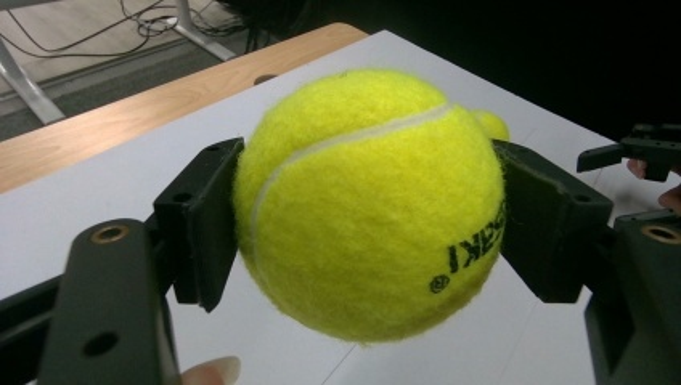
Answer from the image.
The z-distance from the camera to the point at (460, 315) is 275mm.
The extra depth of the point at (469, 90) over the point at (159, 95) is 70mm.
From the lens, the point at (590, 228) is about 76mm away.
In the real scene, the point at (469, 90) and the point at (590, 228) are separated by 491mm, point to point.
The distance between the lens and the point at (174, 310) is 249mm.
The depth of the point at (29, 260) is 261mm.
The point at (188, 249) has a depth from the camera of 77mm.
